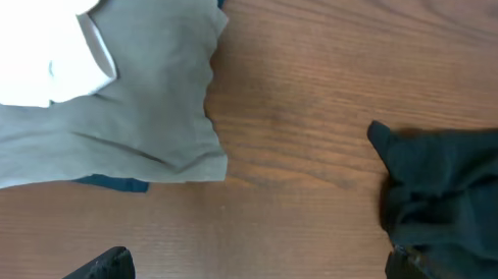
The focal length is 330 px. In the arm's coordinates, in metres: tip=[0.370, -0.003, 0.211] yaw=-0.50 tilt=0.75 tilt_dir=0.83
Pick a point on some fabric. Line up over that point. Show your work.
Fabric: at (485, 202)
Where the gripper would land: (207, 243)
Offset right in the picture: about 0.291 m
Offset up in the picture: about 0.043 m
Picture right, in the arm's axes = (cos(yaw), sin(yaw)) = (cos(-0.50), sin(-0.50)) = (0.878, -0.479)
Picture up, in the arm's axes = (-sin(yaw), cos(yaw)) = (0.479, 0.878)
Move = offset right * picture right + offset up * picture up = 0.291 * (0.878, -0.479) + 0.043 * (0.479, 0.878) = (0.276, -0.102) m
Goal = tip + move = (0.370, -0.003) + (0.276, -0.102) = (0.646, -0.105) m
Length of the move = sqrt(0.276^2 + (-0.102)^2) = 0.294 m
Lined up to begin with (within 0.02 m)? 0.294 >= 0.02, so no
